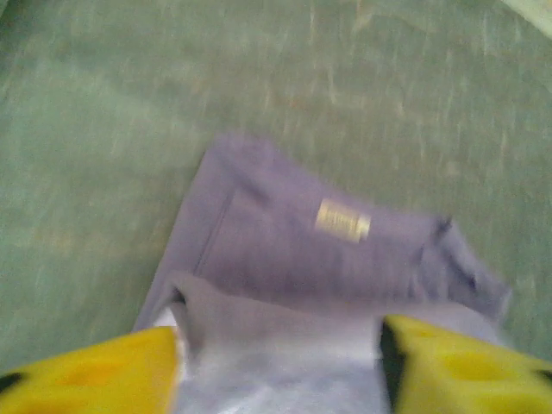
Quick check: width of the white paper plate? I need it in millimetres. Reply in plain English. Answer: I can't spot any white paper plate.
Locate the small cream tag with one point. Answer: (343, 220)
